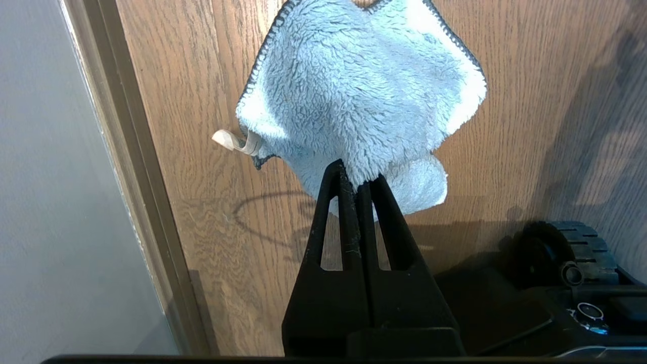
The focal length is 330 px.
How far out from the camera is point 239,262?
0.579 m

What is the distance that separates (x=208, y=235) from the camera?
552 millimetres

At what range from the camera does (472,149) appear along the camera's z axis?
48.0 cm

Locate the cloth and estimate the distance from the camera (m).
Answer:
(364,86), 0.135 m

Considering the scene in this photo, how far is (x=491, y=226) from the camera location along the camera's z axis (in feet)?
1.767

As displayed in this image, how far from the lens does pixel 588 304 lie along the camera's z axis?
36.1 cm

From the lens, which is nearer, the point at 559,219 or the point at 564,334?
the point at 564,334

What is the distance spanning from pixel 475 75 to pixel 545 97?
0.371m

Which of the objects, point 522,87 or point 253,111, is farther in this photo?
point 522,87

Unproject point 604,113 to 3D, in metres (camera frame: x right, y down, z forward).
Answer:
(0.386, -0.104, 0.452)

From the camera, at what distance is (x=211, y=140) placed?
0.474 meters

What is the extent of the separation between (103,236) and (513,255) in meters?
0.615

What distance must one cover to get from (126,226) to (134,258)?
5.0cm

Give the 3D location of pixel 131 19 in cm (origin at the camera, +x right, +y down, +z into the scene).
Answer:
(-23.7, -20.7, 40.2)

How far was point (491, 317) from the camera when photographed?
394 millimetres

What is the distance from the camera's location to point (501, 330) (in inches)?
14.48

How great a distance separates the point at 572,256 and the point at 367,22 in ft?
1.442

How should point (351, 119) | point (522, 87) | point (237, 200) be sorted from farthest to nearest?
point (237, 200) → point (522, 87) → point (351, 119)
